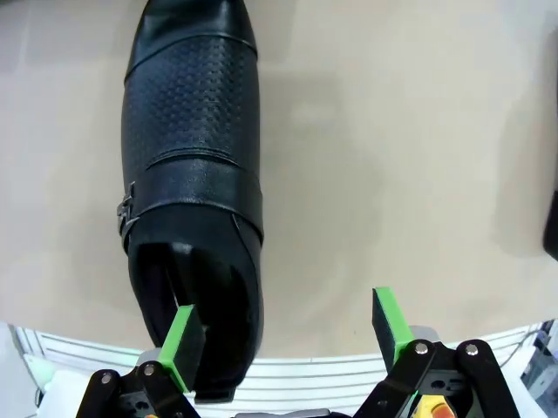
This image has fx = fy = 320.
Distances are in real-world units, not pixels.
Say how far the spot at 213,85 is from the spot at 349,12.

I get 12.0 cm.

Tell me: the spot at 349,12 or the spot at 511,207, which is nearer the camera?

The spot at 349,12.

Taking 59 cm as the threshold, is the spot at 347,270 beyond it from the camera?

No.

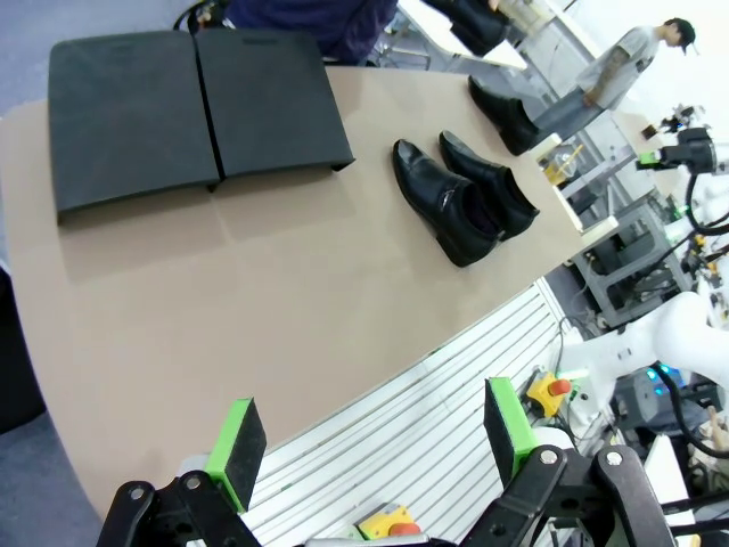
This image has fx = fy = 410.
Say how far the spot at 530,212 is from the spot at 604,283.

I get 201.8 cm.

Tell me: the spot at 530,212 or the spot at 551,22, which is nearer the camera?

The spot at 530,212.

Taking 23 cm as the threshold, is the spot at 345,399 beyond it from the camera?

Yes.

